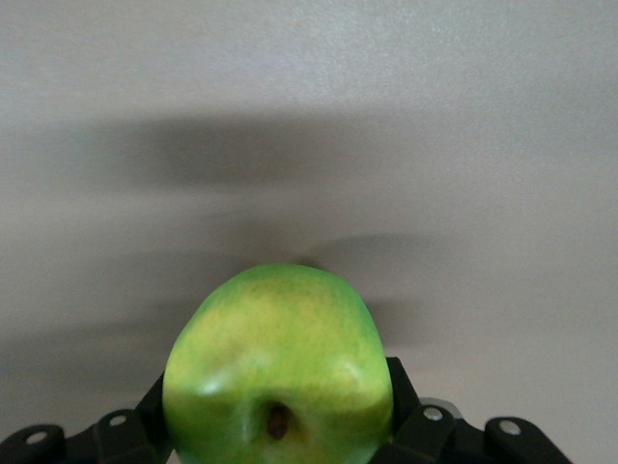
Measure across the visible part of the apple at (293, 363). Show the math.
True size ≈ 7.2 cm
Endpoints: (167, 363), (386, 363)
Apparent size = 386 - 167 = 219 px
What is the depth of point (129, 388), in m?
0.203
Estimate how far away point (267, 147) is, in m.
0.162
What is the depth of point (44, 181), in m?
0.165
